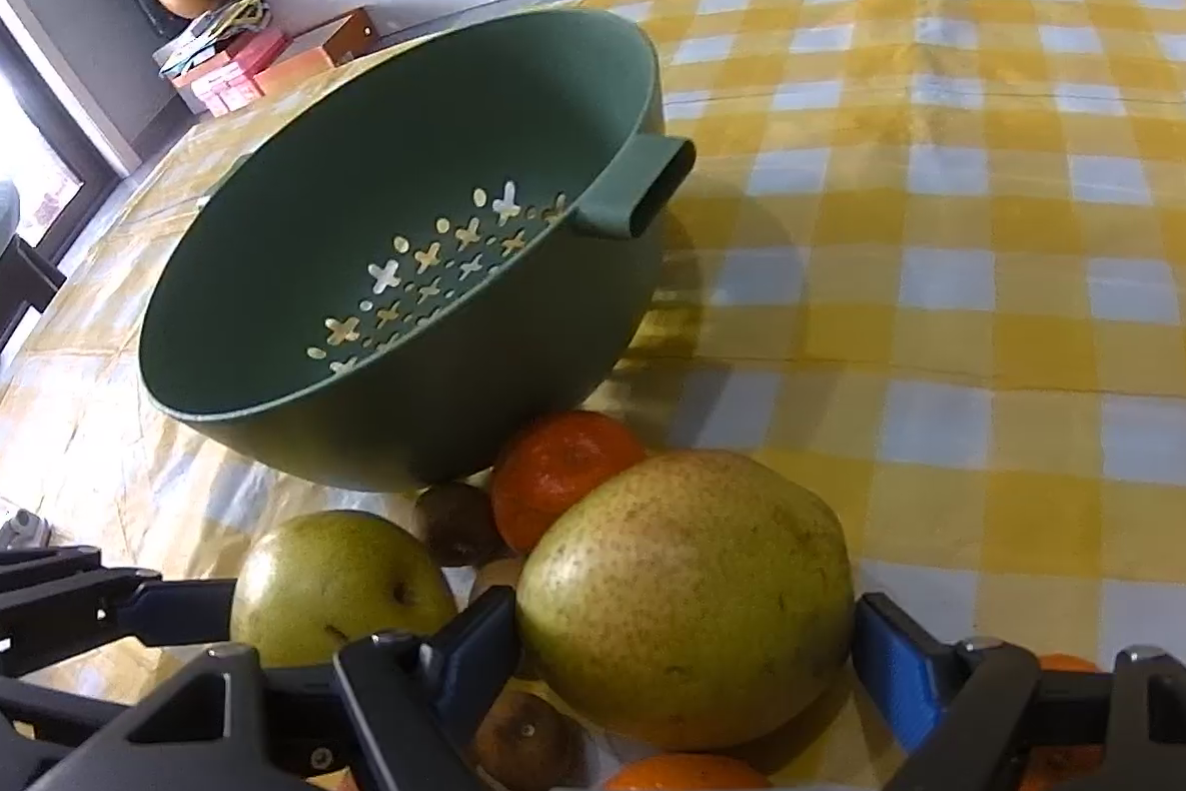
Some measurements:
What's the reddish speckled pear located at [687, 602]'s width? Tell me briefly.
Width-wise, the reddish speckled pear located at [687, 602] comes in at 0.059 m.
Range to the green bowl located at [430, 263]? Tell me briefly.
Along the camera's viewing axis, the green bowl located at [430, 263] is 0.309 m out.
